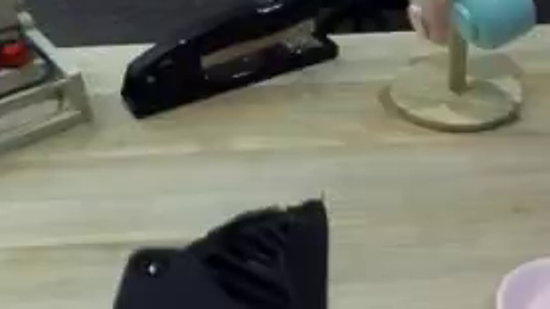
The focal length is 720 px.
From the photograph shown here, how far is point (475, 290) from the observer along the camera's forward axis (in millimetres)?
393

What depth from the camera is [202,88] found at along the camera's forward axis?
0.58 meters

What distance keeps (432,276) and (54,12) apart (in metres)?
2.68

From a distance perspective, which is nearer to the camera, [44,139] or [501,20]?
[501,20]

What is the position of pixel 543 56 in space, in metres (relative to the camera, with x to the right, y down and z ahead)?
(0.229, -0.083, 0.601)

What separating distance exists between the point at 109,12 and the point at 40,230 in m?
2.46

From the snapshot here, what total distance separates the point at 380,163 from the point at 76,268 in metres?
0.21

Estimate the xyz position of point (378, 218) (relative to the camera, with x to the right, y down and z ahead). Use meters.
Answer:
(0.066, 0.040, 0.448)

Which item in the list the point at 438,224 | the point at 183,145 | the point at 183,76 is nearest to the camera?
the point at 438,224

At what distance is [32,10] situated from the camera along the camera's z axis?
287.0 centimetres

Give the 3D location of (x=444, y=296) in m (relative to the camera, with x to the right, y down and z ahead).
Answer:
(0.094, 0.078, 0.391)

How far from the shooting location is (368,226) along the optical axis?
443mm

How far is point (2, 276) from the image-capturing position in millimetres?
432

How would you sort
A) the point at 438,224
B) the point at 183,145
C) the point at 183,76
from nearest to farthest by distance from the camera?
the point at 438,224
the point at 183,145
the point at 183,76

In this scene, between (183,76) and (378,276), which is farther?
(183,76)

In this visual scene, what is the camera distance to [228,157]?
513 millimetres

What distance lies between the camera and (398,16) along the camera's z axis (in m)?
2.44

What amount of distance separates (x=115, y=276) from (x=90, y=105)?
201 millimetres

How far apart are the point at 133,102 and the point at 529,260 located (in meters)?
0.31

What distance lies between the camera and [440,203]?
45.6 cm

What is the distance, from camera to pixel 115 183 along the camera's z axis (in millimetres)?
499

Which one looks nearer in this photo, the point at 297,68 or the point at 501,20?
the point at 501,20

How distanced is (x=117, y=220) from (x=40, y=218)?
0.05 m
